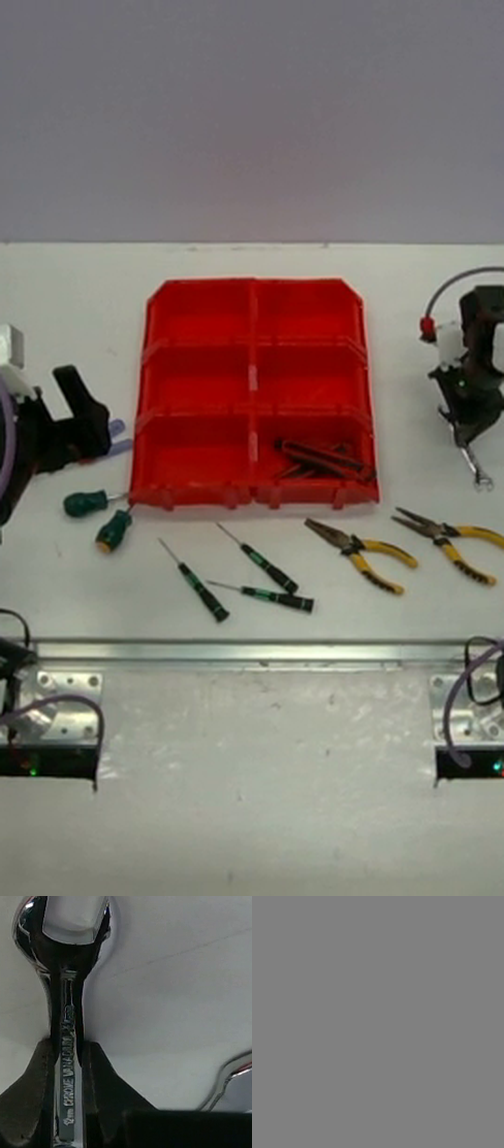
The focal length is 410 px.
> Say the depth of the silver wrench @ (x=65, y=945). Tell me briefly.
From where the picture was taken, the silver wrench @ (x=65, y=945) is about 0.114 m away.
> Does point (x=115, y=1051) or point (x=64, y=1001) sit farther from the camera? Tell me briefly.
Given point (x=115, y=1051) and point (x=64, y=1001), the farther one from the lens is point (x=115, y=1051).
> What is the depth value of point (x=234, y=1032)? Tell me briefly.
The camera is separated from point (x=234, y=1032) by 0.157 m.
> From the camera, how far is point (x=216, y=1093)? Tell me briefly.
The distance between the lens and point (x=216, y=1093) is 0.179 m.
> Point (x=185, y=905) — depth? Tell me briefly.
The distance from the camera to point (x=185, y=905) is 0.115 m.
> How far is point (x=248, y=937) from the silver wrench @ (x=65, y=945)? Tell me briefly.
A string stretched from point (x=248, y=937) to the silver wrench @ (x=65, y=945) would measure 0.055 m.
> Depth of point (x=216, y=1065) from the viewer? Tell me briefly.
The camera is separated from point (x=216, y=1065) by 0.170 m.
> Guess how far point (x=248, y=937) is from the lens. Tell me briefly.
Seen from the camera, point (x=248, y=937) lies at a depth of 0.126 m.
